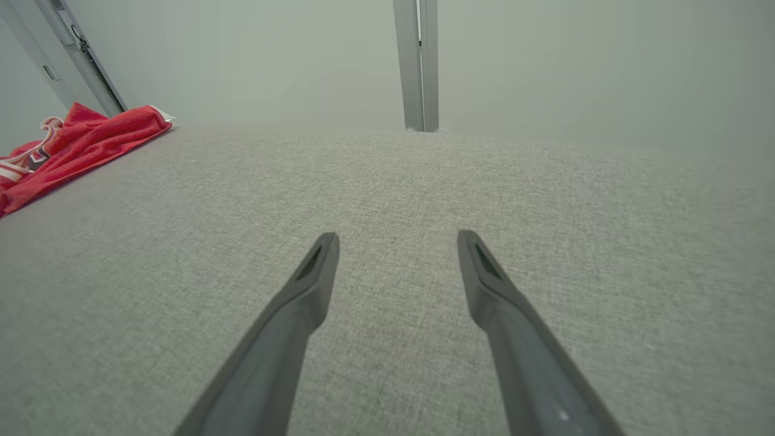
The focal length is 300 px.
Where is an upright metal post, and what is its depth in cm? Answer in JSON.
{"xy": [417, 60], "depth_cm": 53.6}
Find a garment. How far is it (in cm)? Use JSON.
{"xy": [78, 137], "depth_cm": 32.4}
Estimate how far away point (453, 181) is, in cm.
20.7
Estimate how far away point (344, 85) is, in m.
0.622
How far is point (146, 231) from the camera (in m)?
0.203
